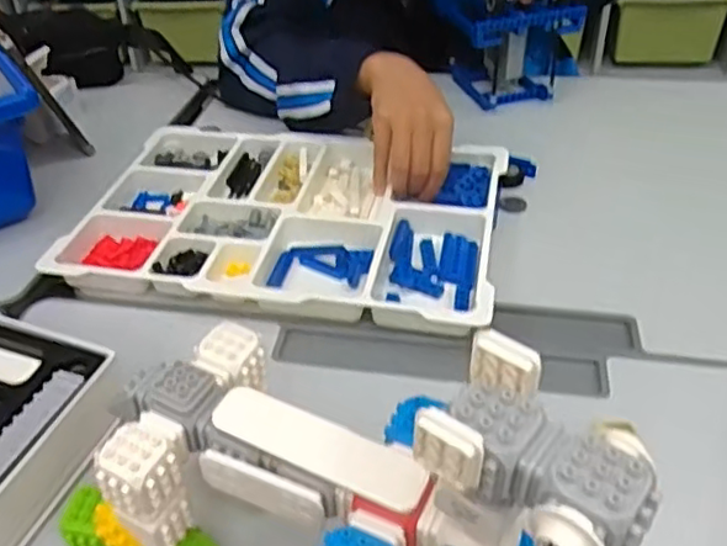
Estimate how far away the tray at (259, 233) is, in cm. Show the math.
Edges: (35, 263), (494, 308)
True size ~ 43.5 cm
Apparent size = sqrt((494 - 35)**2 + (308 - 263)**2) = 461 px
Focal length ~ 750 px
Distance = focal length * true size / apparent size = 750 * 43.5 / 461 = 70.8 cm
